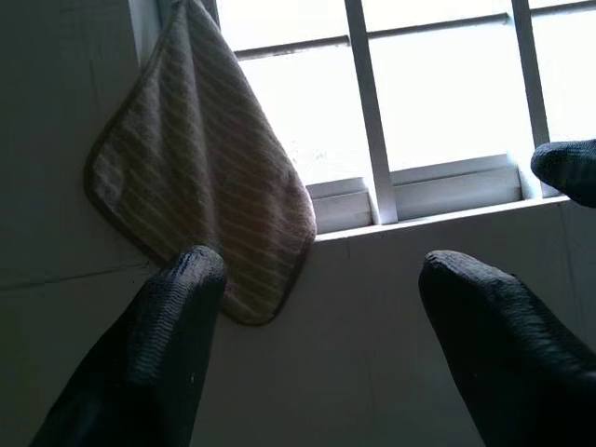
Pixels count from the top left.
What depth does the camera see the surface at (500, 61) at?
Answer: 42.3cm.
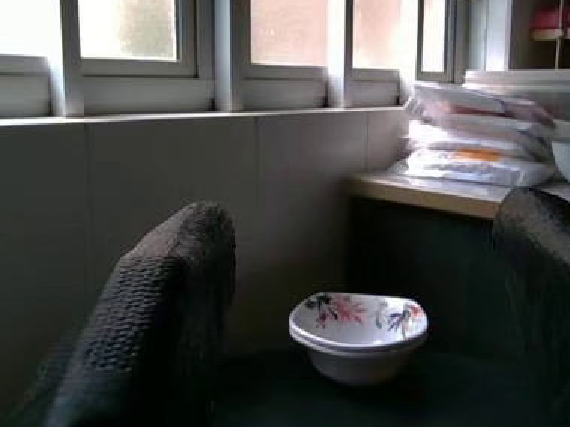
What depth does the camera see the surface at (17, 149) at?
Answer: 48.7cm.
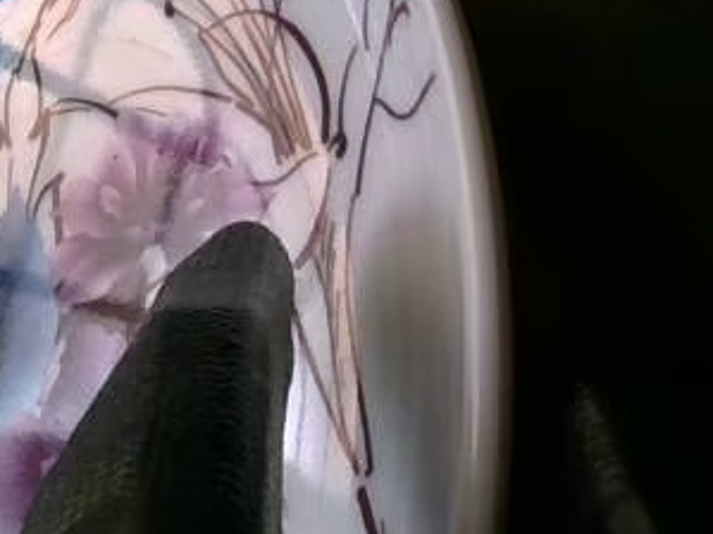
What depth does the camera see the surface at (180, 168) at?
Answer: 12.9cm.
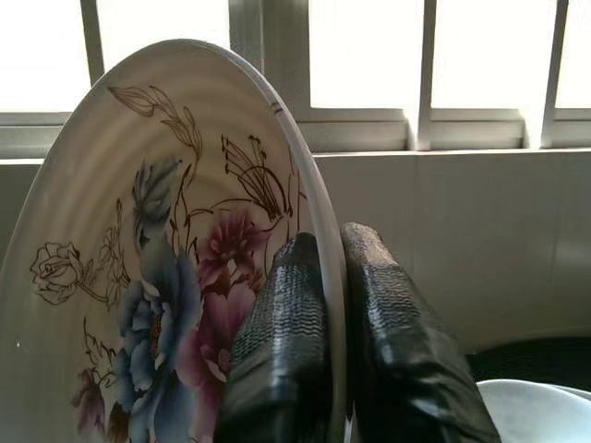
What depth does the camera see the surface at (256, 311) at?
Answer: 6.6cm.
